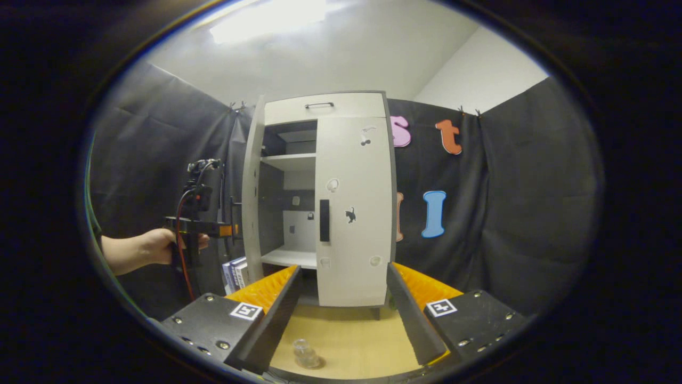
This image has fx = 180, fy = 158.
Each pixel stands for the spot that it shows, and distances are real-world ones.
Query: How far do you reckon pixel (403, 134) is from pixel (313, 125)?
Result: 571 millimetres
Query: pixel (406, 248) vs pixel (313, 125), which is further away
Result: pixel (406, 248)
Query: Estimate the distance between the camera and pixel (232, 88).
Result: 1550 millimetres
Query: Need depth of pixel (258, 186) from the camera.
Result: 567 millimetres
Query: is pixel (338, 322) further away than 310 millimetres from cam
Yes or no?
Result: yes
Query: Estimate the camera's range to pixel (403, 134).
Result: 922 millimetres
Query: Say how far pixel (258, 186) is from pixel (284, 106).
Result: 391 millimetres
